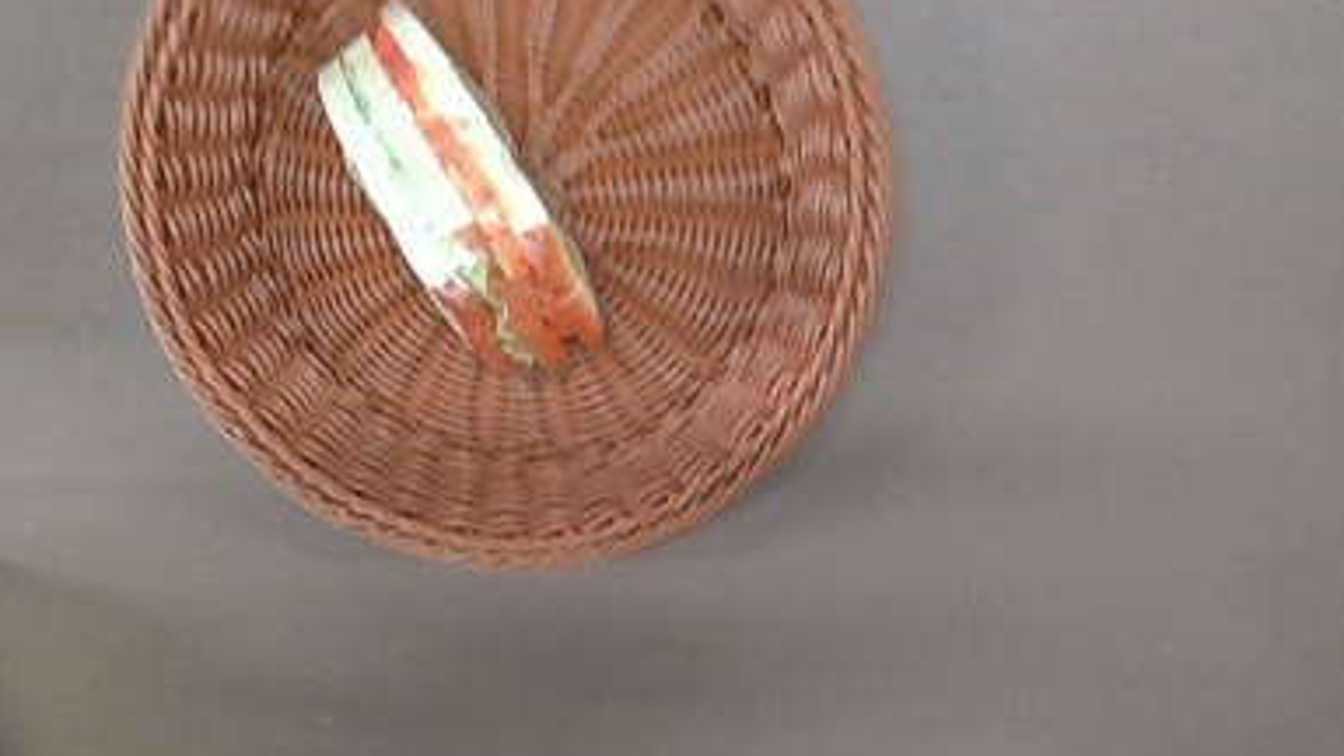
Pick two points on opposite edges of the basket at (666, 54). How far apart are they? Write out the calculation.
Real size ≈ 29.1 cm
Edges: (124, 175), (887, 175)
Size in pixels = 887 − 124 = 763 px
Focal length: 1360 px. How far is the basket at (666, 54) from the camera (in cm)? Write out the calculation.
Depth = focal length × real size ÷ size in pixels = 1360 × 29.1 ÷ 763 = 51.9 cm
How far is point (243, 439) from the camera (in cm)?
54.1
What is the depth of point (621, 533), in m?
0.55
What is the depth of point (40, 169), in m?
0.57
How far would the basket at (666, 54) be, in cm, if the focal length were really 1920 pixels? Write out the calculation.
Depth = focal length × real size ÷ size in pixels = 1920 × 29.1 ÷ 763 = 73.2 cm
